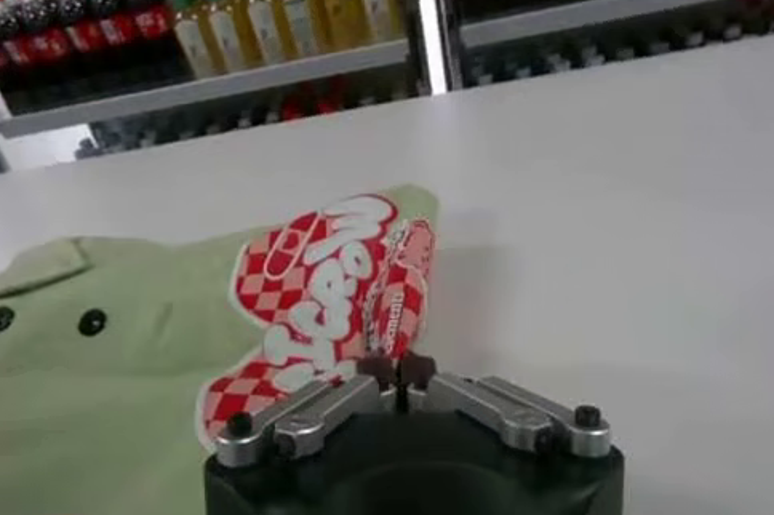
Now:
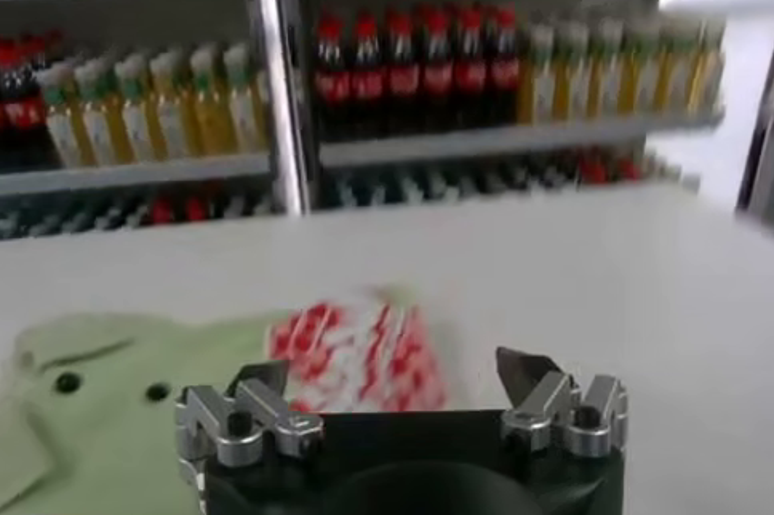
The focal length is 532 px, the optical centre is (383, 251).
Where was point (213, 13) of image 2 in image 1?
out of view
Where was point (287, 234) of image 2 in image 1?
[487, 103]
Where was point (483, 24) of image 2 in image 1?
out of view
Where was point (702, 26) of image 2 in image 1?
out of view
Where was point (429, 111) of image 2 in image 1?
out of view
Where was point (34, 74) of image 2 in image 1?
out of view
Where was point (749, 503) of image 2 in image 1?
out of view
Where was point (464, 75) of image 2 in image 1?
out of view
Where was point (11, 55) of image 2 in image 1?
out of view
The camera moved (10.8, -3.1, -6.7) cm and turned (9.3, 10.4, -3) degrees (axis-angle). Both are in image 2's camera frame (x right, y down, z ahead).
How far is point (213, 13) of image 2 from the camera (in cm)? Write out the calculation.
Match in image 1: out of view, so can't triangulate
Depth by eye ≈ 129.1 cm
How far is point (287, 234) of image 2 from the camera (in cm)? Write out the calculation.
Match in image 1: (487, 103)
Lens distortion: small
With the camera's turn undone = (487, 103) rotated by (-9.3, -10.4, 3) degrees = (392, 198)
Parallax in x = 392 − 287 = 105 px
Pixels from centre = 392 − 383 = 9 px
Depth = (focal length × move right − pixels from centre × move ahead) / parallax = (532 × 10.8 − 9 × (-6.7)) / 105 = (5745.6 − (-60.3)) / 105 = 5805.9 / 105 = 55.3 cm
